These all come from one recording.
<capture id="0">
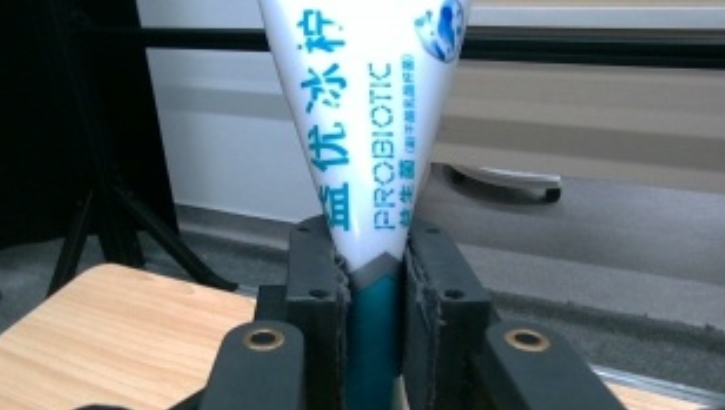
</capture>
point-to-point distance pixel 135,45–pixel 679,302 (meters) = 1.54
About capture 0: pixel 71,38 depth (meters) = 1.19
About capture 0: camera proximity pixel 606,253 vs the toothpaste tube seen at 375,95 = toothpaste tube seen at 375,95
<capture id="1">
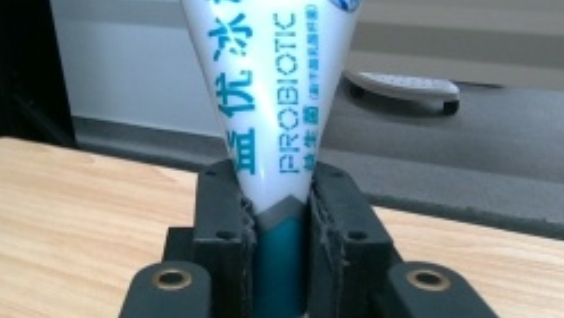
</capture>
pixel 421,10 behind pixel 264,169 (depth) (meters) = 1.19
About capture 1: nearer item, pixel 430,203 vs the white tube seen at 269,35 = white tube seen at 269,35
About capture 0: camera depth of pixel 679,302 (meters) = 1.43
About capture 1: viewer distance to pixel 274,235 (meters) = 0.09
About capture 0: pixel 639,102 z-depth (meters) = 1.23
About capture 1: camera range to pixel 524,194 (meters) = 1.49
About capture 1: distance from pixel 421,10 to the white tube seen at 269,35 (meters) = 1.29
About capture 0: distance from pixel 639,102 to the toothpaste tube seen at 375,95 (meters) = 1.32
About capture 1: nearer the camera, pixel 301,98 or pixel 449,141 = pixel 301,98
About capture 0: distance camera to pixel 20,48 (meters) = 1.26
